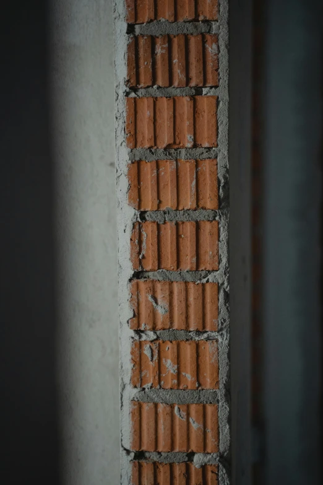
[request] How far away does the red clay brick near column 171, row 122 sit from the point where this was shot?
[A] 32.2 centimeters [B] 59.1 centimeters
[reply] B
